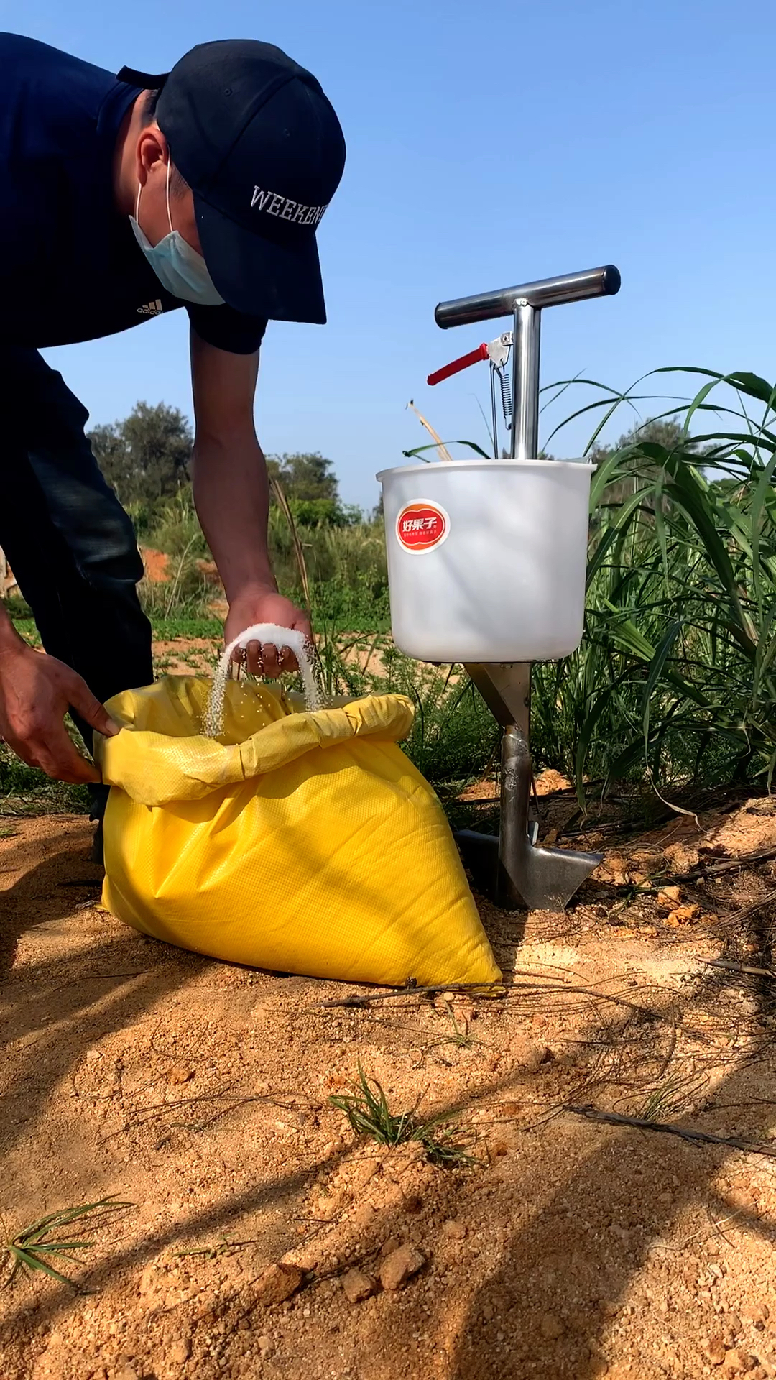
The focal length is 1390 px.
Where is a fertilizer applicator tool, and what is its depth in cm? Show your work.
Position in the image: (499, 573)
Opposite edges: (499, 292), (504, 904)
Apparent size = √((504 − 499)² + (904 − 292)²) = 612 px
Actual size ≈ 70.3 cm
Distance = focal length × actual size ÷ apparent size = 1390 × 70.3 ÷ 612 = 159.7 cm
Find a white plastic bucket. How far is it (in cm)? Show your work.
Position in the image: (488, 556)
Opposite edges: (394, 639), (590, 466)
Apparent size = √((590 − 394)² + (639 − 466)²) = 261 px
Actual size ≈ 29.8 cm
Distance = focal length × actual size ÷ apparent size = 1390 × 29.8 ÷ 261 = 158.7 cm
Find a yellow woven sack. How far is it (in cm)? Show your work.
Position in the image: (284, 839)
Opposite edges: (100, 751), (497, 969)
Apparent size = √((497 − 100)² + (969 − 751)²) = 453 px
Actual size ≈ 50.6 cm
Distance = focal length × actual size ÷ apparent size = 1390 × 50.6 ÷ 453 = 155.3 cm
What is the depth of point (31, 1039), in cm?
146.7
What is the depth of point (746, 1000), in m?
1.53
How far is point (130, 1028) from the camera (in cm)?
148.2
